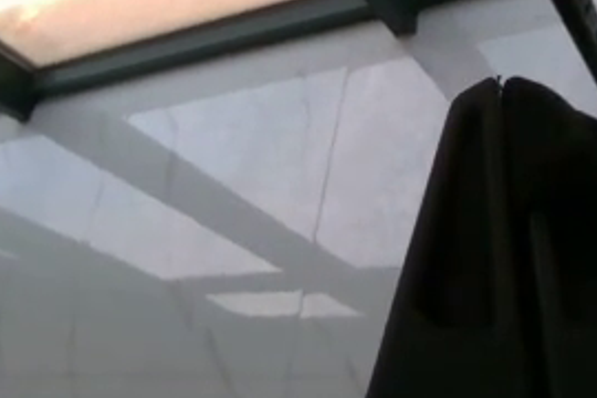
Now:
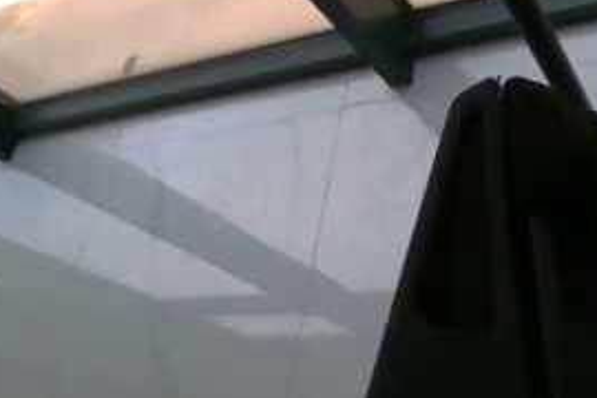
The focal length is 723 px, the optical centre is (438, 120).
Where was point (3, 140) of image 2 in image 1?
[22, 102]
